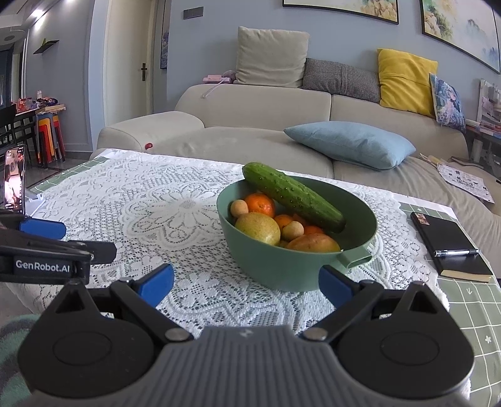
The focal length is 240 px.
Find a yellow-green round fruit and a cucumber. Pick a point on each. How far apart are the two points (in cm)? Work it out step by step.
Yellow-green round fruit: at (256, 225), depth: about 27.1 cm
Cucumber: at (281, 187), depth: about 30.6 cm
Offset in the image plane: about 5.8 cm
Depth offset = 30.6 - 27.1 = 3.5 cm
Distance = sqrt(offset in the image plane^2 + depth offset^2) = sqrt(5.8^2 + 3.5^2) = 6.8 cm
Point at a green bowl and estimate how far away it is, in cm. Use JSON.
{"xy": [281, 269], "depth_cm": 21.3}
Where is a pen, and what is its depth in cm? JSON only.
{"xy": [439, 253], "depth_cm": 28.6}
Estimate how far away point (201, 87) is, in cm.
138.1
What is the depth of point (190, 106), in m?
1.38
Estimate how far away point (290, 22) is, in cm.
114.0
